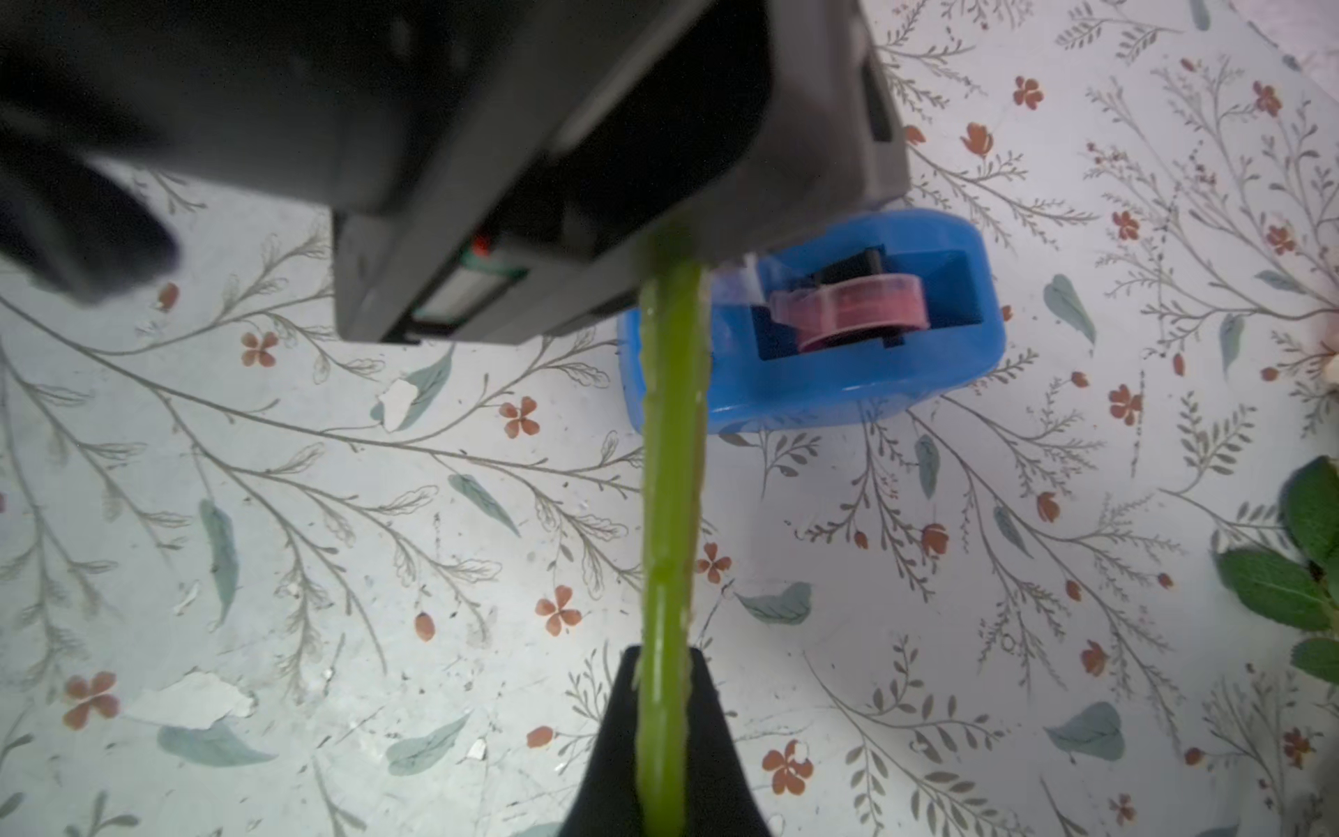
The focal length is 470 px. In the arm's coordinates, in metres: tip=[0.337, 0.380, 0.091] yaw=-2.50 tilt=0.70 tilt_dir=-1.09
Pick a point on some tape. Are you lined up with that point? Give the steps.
Tape: at (832, 391)
Spot straight below the gripper: (641, 615)
Error right in the image ≈ 0.050 m
Error up in the image ≈ 0.064 m
Image right, in the arm's axes = (cos(yaw), sin(yaw)) = (cos(-2.50), sin(-2.50)) = (-0.801, -0.598)
Image up, in the arm's axes = (-sin(yaw), cos(yaw)) = (0.598, -0.801)
Move = error right × image right + error up × image up = 0.050 × (-0.801, -0.598) + 0.064 × (0.598, -0.801) = (-0.002, -0.081) m
Goal = tip + move = (0.337, 0.380) + (-0.002, -0.081) = (0.335, 0.299) m
Distance to move = √((-0.002)² + (-0.081)²) = 0.081 m
Lined up (within 0.02 m)? 0.081 ≥ 0.02, so no
